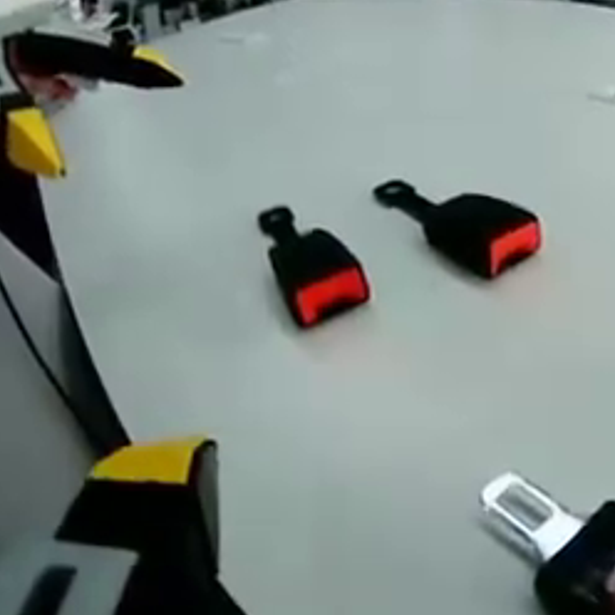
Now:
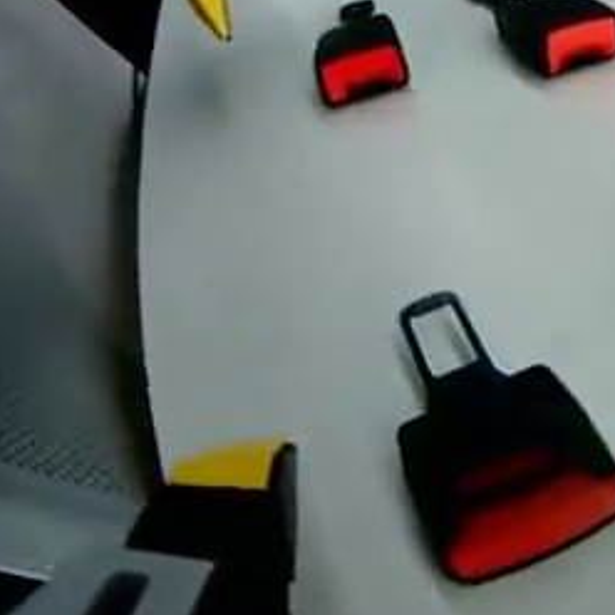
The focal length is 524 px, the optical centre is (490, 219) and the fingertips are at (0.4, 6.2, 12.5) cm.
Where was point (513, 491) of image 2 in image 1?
out of view
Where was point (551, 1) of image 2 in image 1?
[472, 207]
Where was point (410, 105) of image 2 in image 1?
[375, 318]
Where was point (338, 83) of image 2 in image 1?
[309, 306]
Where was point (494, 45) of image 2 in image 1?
[427, 251]
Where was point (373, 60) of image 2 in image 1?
[340, 282]
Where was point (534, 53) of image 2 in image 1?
[473, 258]
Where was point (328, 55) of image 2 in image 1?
[296, 281]
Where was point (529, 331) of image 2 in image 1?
[569, 481]
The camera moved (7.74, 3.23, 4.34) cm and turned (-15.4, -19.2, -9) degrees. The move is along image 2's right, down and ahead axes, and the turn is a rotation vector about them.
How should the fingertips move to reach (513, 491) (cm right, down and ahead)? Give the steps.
Match in image 1: out of view, so can't triangulate
Estimated depth: about 10.7 cm
Right of the camera: about 0.5 cm
Down from the camera: about 6.2 cm
Offset = (right, down, depth) - fingertips = (0.5, 6.2, 10.7) - (0.4, 6.2, 12.5) = (0.1, 0.0, -1.8) cm
Between the fingers? yes
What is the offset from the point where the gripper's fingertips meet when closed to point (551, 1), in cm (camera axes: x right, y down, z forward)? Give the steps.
Match in image 1: (472, 207)
Lens distortion: significant, but it mostly cancels in the depth
Without the rotation = (472, 207) rotated by (15.4, 19.2, 9) degrees = (671, 69)
Parallax in x = 671 - 551 = 120 px
Pixels from centre = 671 - 490 = 181 px
Depth = (focal length * move right - pixels from centre * move ahead) / parallax = (524 * 7.74 - 181 * 4.34) / 120 = (4055.76 - 785.54) / 120 = 3270.22 / 120 = 27.3 cm
Right of the camera: about 3.4 cm
Down from the camera: about -12.1 cm
Offset = (right, down, depth) - fingertips = (3.4, -12.1, 27.3) - (0.4, 6.2, 12.5) = (3.0, -18.3, 14.8) cm
Between the fingers? no
